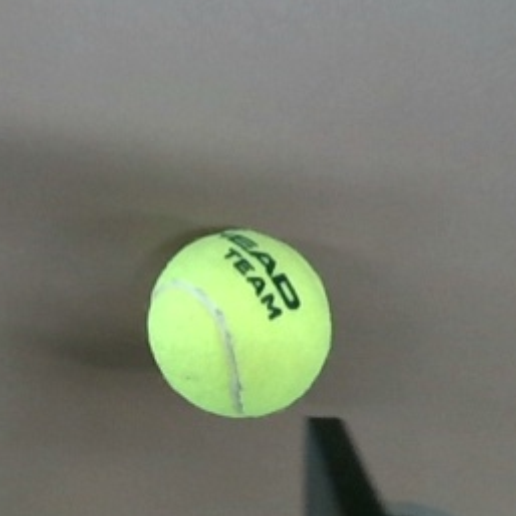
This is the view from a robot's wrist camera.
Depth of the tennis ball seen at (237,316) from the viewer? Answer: About 25.8 centimetres.
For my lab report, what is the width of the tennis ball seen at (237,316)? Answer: About 6.3 centimetres.
